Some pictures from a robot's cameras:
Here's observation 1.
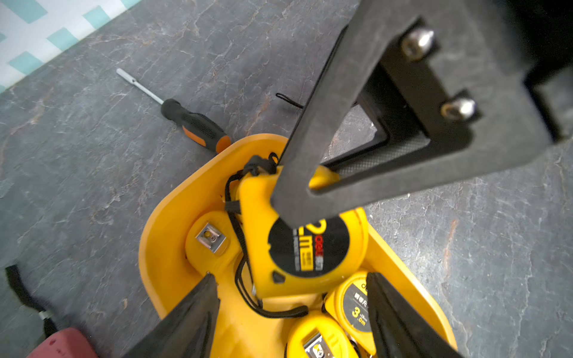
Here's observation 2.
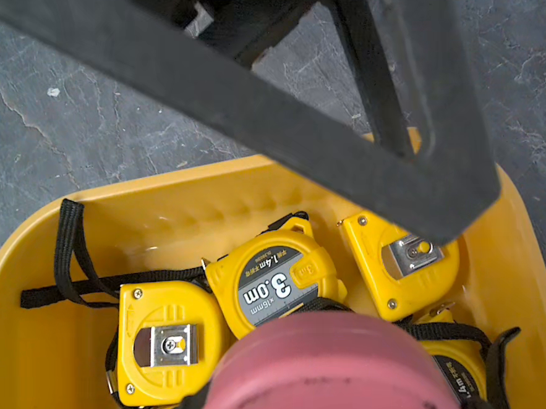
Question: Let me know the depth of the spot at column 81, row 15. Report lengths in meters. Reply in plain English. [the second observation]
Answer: The spot at column 81, row 15 sits about 0.061 m away.

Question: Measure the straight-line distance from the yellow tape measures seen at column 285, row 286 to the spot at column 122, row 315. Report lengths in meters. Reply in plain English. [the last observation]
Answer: Close to 0.086 m.

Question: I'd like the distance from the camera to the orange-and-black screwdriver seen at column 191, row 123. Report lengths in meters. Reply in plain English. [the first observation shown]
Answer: Its depth is about 0.230 m.

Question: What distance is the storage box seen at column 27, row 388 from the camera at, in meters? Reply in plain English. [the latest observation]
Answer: 0.206 m or so.

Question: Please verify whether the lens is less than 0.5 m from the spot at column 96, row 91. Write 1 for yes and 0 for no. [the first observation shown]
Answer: 1

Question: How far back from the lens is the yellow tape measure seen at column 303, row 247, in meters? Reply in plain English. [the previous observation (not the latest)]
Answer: Somewhere near 0.084 m.

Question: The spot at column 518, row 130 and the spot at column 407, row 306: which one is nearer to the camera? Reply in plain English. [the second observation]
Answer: The spot at column 407, row 306 is the nearer one.

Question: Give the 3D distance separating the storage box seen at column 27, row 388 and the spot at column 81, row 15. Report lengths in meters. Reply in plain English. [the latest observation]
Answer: roughly 0.197 m

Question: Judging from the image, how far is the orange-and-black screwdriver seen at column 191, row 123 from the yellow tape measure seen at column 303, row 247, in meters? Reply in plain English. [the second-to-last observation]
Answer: My estimate is 0.205 m.

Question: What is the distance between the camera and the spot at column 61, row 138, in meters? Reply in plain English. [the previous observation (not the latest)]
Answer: The depth is 0.258 m.

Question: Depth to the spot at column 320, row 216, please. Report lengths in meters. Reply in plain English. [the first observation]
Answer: Looks like 0.071 m.

